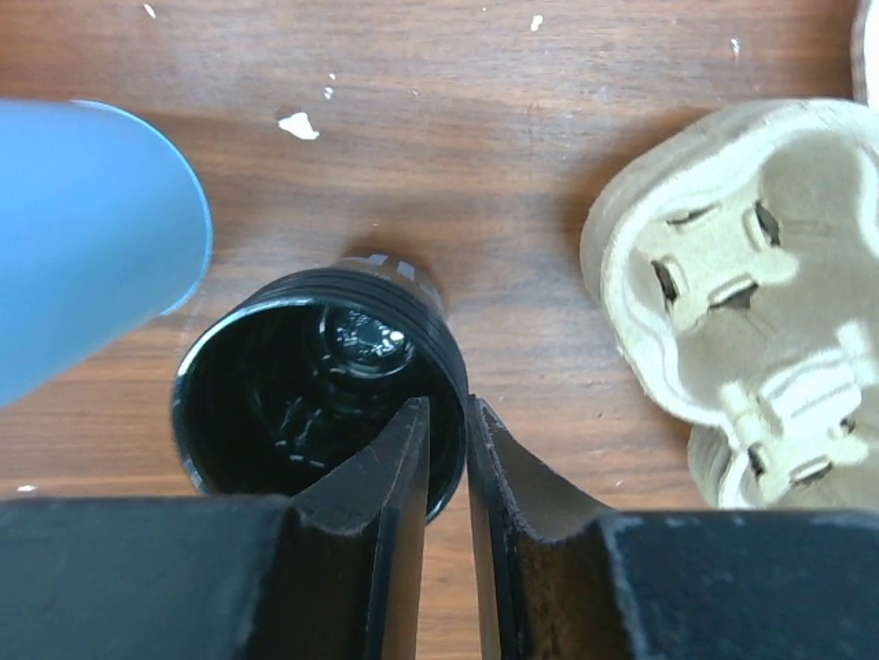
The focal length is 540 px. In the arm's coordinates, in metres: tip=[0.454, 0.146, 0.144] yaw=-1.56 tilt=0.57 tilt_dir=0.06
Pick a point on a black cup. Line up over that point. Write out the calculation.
Black cup: pixel (294, 381)
Where the gripper would land: (447, 382)
Gap right in the image ~ -0.060 m
Gap up in the image ~ -0.017 m
Image right, in the arm's axes = (cos(yaw), sin(yaw)) = (cos(-1.56), sin(-1.56)) = (0.011, -1.000)
Image up, in the arm's axes = (-sin(yaw), cos(yaw)) = (1.000, 0.011)
Move = gap right * image right + gap up * image up = -0.060 * (0.011, -1.000) + (-0.017) * (1.000, 0.011) = (-0.018, 0.060) m
Target = tip + move = (0.454, 0.146) + (-0.018, 0.060) = (0.436, 0.206) m
Distance to move = sqrt((-0.018)**2 + 0.060**2) = 0.063 m
Already lined up (within 0.02 m)? 0.063 >= 0.02, so no
